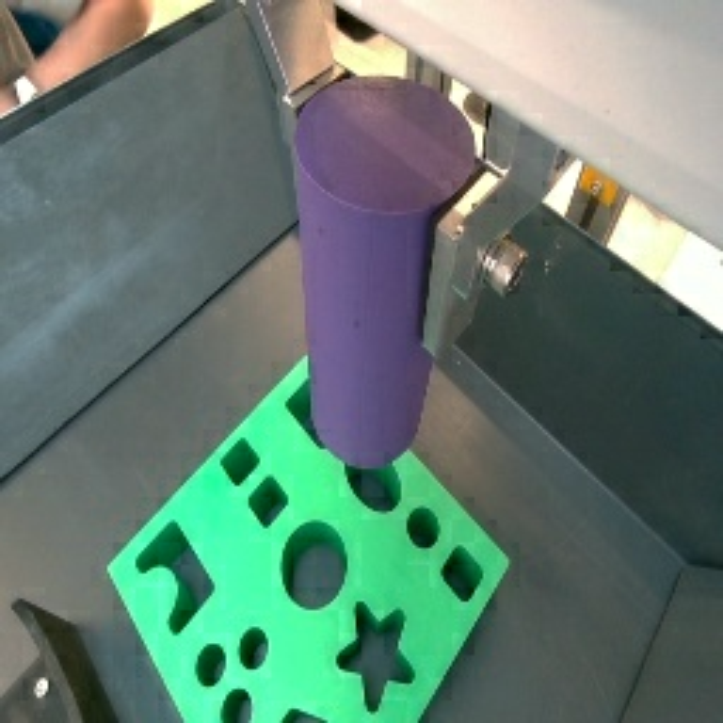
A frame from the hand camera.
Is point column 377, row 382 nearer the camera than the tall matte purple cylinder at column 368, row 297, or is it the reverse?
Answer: the tall matte purple cylinder at column 368, row 297
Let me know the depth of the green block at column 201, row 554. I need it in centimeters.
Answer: roughly 35.1 cm
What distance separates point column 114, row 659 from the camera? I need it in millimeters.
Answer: roughly 362 mm
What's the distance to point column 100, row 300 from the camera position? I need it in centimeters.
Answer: roughly 47.0 cm
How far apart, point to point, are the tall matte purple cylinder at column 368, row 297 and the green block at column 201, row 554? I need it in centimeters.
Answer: roughly 29.2 cm
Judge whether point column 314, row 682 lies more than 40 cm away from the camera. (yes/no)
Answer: no
